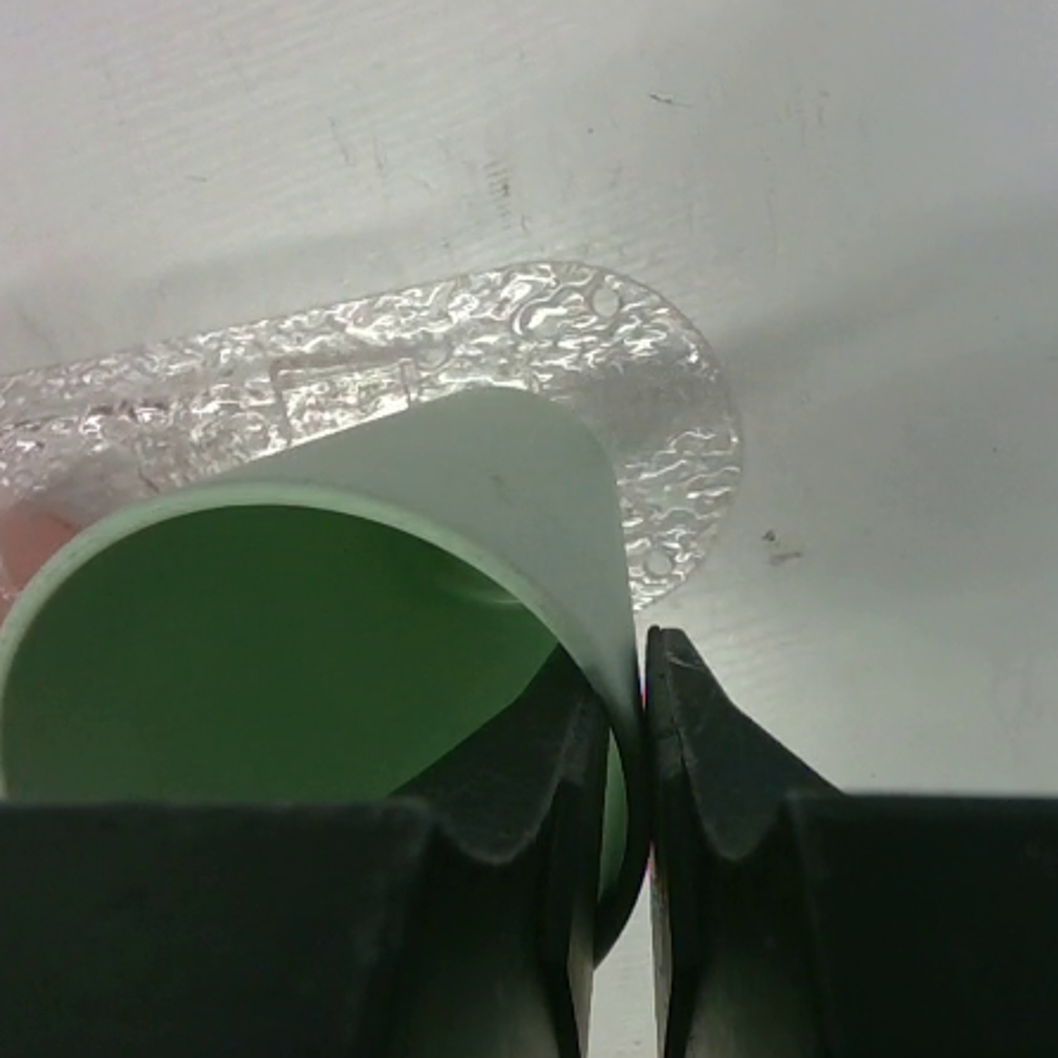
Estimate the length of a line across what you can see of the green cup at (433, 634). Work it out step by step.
Physical size ≈ 7.1 cm
Edge pixels: (65, 549), (636, 681)
Apparent size = √((636 − 65)² + (681 − 549)²) = 586 px
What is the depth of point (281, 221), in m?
0.293
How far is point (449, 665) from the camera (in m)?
0.203
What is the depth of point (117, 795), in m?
0.137
